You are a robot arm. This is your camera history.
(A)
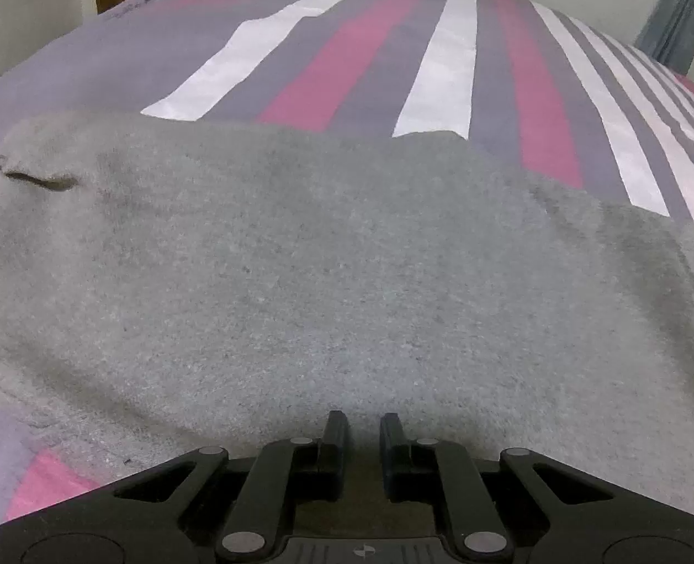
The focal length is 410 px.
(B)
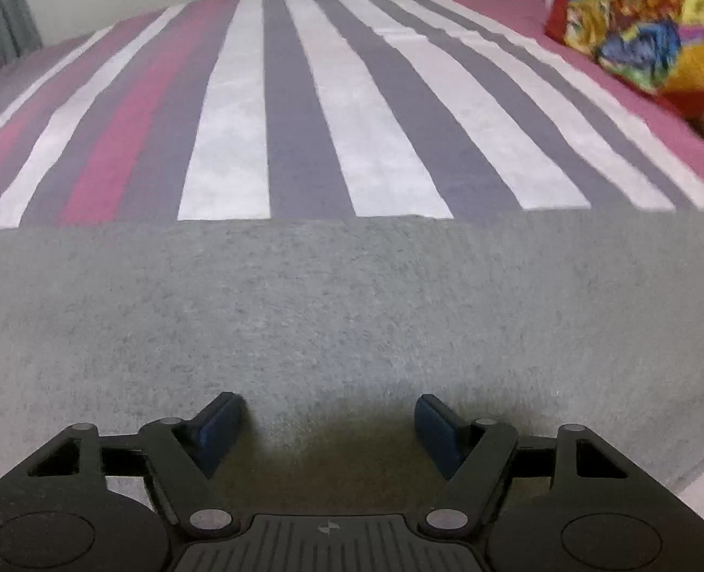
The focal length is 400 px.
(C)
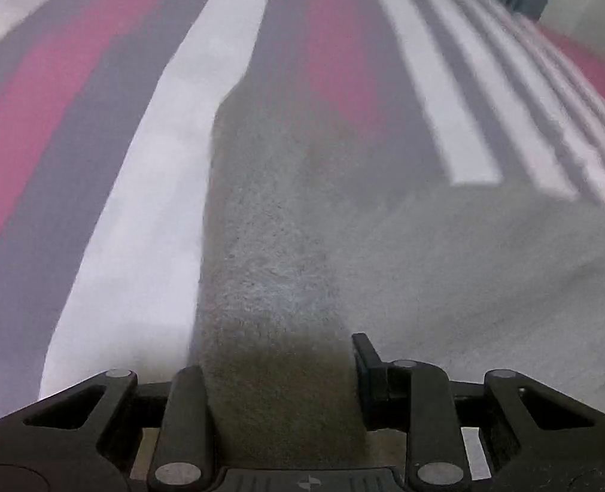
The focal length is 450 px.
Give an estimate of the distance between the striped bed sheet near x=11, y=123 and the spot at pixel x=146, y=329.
roughly 6.2 inches
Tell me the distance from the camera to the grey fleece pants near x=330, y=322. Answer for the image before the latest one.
roughly 6.7 inches
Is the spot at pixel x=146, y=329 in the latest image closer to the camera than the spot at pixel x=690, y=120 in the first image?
yes
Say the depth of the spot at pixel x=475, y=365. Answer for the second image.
roughly 6.3 inches
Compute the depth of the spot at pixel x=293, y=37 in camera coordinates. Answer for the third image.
roughly 15.0 inches
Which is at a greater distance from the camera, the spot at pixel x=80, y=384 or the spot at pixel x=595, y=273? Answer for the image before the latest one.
the spot at pixel x=595, y=273
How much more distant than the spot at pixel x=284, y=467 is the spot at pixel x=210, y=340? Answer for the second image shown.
roughly 1.2 inches
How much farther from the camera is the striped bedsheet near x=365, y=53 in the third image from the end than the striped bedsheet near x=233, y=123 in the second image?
2.8 inches
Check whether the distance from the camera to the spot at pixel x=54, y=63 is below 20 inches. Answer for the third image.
yes
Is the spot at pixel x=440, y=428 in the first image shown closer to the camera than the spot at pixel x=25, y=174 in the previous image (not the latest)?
yes
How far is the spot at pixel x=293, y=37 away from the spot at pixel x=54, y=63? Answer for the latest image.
roughly 8.6 inches
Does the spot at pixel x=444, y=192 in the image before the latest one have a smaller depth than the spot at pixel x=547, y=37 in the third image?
yes
